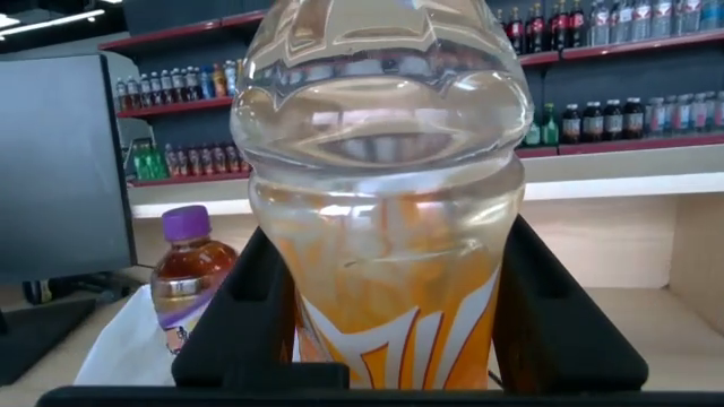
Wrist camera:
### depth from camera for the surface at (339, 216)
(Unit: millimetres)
76 mm

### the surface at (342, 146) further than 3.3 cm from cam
yep

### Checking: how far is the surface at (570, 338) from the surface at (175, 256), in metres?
0.253 m

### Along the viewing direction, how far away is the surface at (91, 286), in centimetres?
66.9 cm

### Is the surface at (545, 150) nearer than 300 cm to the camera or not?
yep

